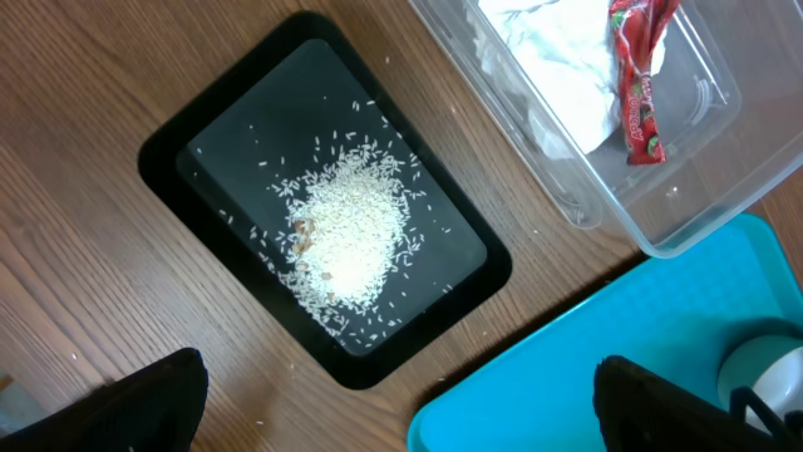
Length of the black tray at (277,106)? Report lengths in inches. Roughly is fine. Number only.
12
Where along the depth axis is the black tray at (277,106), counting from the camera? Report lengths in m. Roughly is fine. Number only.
0.34
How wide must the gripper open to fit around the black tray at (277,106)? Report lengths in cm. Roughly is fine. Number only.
20
